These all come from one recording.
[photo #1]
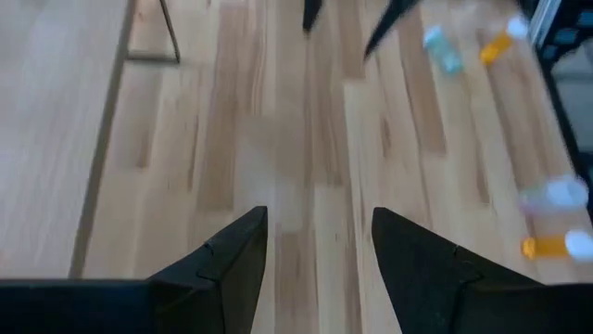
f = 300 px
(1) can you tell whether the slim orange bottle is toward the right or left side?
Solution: Right
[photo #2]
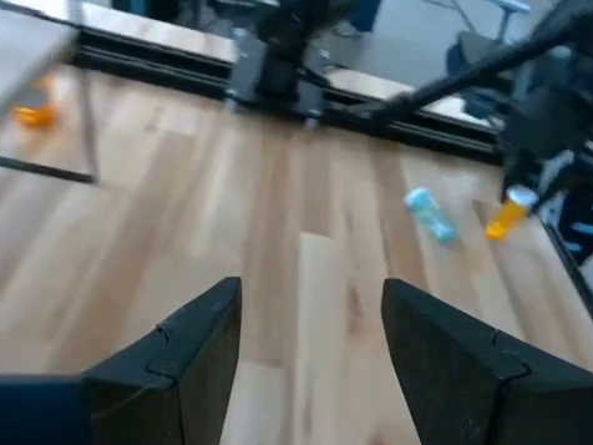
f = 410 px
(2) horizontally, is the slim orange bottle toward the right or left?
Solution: Right
